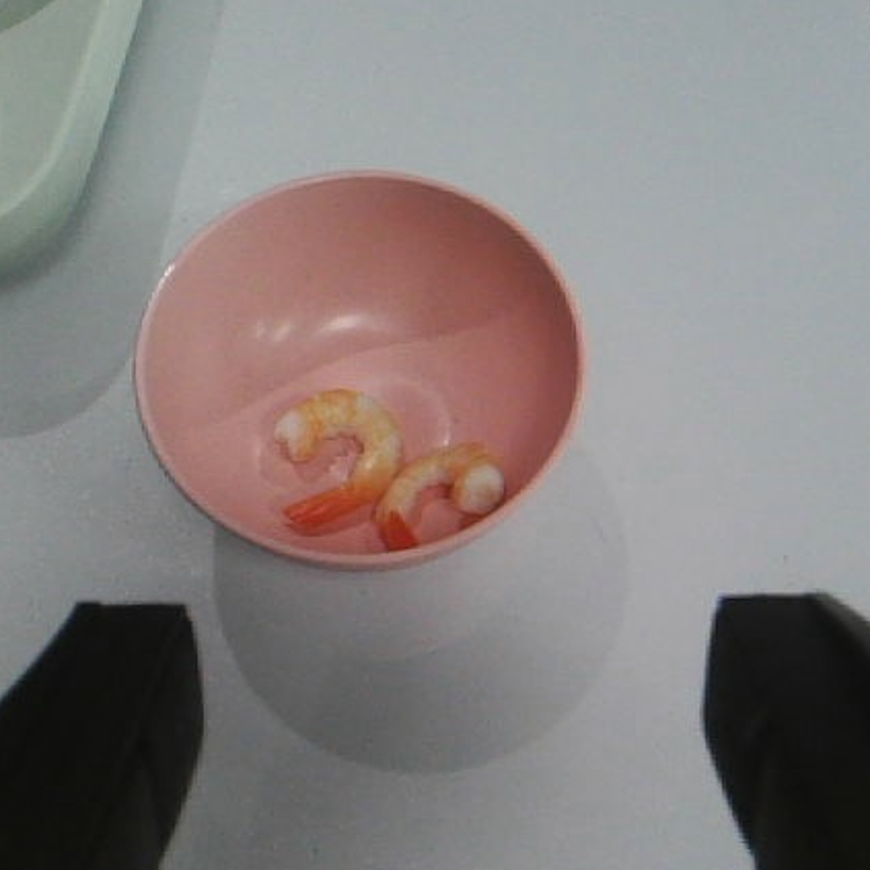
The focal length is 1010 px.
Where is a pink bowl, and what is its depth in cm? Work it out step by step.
Location: (389, 288)
Edges: (270, 547), (450, 187)
Apparent size = √((450 - 270)² + (547 - 187)²) = 402 px
Actual size ≈ 13.0 cm
Depth = focal length × actual size / apparent size = 1010 × 13.0 / 402 = 32.7 cm
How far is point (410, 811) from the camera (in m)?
0.303
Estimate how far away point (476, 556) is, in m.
0.339
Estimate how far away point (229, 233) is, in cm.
32.5
